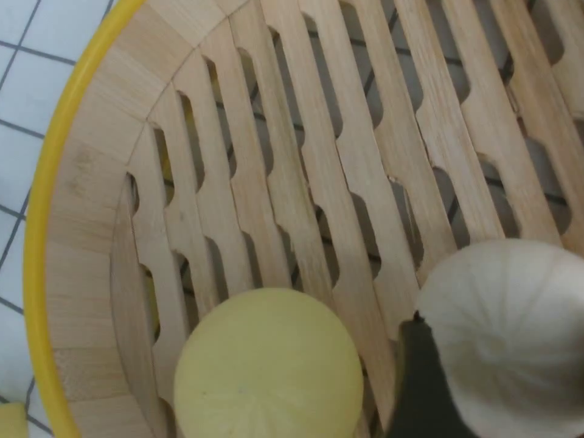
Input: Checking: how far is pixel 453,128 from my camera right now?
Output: 0.181 meters
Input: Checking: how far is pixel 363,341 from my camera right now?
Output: 0.176 meters
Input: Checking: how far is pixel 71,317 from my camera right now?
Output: 0.183 meters
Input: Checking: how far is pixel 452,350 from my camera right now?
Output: 0.128 meters
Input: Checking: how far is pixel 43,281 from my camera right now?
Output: 0.176 meters
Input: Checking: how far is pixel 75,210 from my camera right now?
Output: 0.194 meters
